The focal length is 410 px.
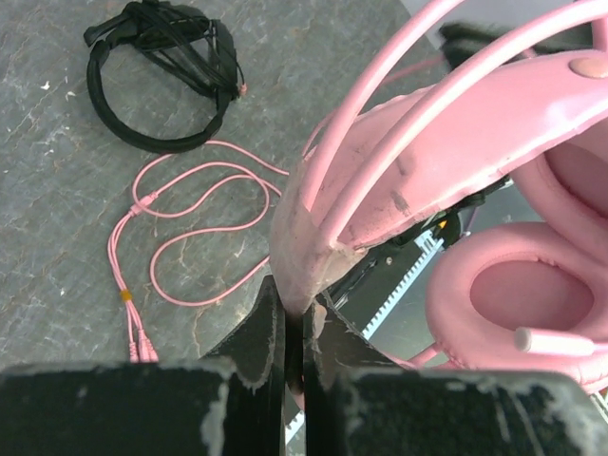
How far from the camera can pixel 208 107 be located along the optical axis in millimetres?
531

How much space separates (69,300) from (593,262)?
0.440 m

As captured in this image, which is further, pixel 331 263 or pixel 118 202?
pixel 118 202

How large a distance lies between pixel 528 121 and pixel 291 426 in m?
0.100

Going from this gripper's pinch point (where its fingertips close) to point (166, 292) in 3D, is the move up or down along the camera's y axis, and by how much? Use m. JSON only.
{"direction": "down", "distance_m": 0.053}

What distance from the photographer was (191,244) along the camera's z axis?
0.482 m

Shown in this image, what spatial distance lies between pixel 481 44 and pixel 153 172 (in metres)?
0.373

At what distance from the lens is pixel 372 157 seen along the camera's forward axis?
0.321ft

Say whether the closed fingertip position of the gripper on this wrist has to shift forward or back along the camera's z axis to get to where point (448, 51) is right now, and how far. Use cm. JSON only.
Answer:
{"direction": "forward", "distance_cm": 8.9}

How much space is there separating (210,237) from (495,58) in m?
0.429

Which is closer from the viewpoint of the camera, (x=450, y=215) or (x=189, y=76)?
(x=189, y=76)

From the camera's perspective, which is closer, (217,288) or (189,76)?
(217,288)

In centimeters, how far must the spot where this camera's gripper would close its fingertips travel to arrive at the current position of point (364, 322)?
43.5

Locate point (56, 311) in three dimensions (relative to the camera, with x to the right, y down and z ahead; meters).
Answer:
(-0.248, 0.083, 0.406)

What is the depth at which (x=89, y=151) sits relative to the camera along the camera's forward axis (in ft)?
1.487

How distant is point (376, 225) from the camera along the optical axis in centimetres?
10.6

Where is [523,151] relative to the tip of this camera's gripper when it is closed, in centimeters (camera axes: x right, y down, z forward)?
(6.1, -3.9, -4.0)

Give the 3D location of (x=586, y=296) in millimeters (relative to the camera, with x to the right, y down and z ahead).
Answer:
(144, 35, 208)

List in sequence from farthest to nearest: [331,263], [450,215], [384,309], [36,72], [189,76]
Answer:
[450,215] > [384,309] > [189,76] > [36,72] > [331,263]

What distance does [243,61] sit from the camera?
22.49 inches

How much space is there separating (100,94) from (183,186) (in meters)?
0.132

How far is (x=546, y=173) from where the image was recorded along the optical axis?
181mm

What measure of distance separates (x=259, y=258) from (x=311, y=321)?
16.68 inches

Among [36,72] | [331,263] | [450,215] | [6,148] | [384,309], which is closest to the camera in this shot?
[331,263]

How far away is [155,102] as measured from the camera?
50.0cm

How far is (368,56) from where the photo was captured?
0.685 m

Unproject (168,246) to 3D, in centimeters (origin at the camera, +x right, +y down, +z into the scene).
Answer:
(-15.5, 2.1, 47.0)
